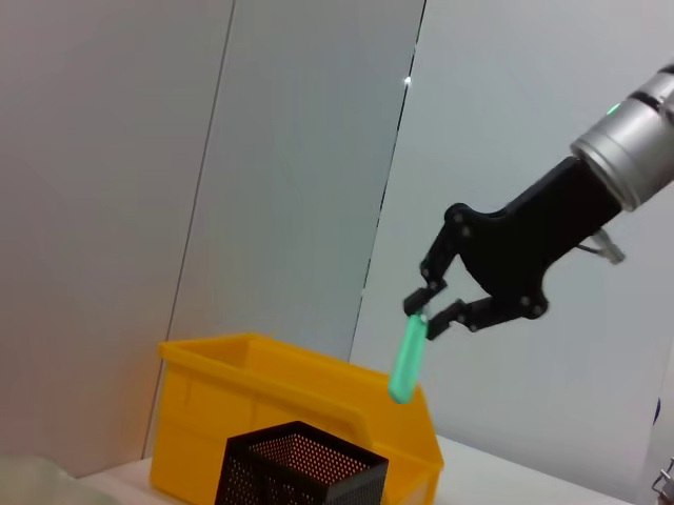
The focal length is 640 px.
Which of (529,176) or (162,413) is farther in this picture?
(529,176)

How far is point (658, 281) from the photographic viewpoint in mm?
789

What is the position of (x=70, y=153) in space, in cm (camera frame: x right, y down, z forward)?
(-18.1, -7.1, 45.1)

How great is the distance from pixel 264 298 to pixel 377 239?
274 millimetres

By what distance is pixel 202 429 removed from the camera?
1.666ft

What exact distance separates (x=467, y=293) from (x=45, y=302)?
22.52 inches

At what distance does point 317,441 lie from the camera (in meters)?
0.42

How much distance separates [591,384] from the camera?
2.678 feet

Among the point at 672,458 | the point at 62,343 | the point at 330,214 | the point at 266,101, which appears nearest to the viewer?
the point at 62,343

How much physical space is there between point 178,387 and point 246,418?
0.217ft

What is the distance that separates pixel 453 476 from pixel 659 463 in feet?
5.33

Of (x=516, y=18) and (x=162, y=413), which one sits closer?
(x=162, y=413)

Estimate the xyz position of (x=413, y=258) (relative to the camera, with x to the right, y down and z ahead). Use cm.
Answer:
(11.9, 0.5, 91.2)

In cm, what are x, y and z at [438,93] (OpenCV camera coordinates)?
(15.3, -22.8, 90.4)

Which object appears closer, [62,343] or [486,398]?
[62,343]

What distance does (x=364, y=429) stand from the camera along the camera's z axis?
1.452ft

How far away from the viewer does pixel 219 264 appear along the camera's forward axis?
62.6 centimetres

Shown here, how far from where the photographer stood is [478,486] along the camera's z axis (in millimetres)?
701

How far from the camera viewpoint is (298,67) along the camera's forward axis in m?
0.68

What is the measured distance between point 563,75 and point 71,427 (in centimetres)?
70.7

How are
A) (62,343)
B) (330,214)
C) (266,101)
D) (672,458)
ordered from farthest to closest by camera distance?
(672,458) > (330,214) > (266,101) > (62,343)

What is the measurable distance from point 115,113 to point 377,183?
0.48m

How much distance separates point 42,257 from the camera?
0.45 metres
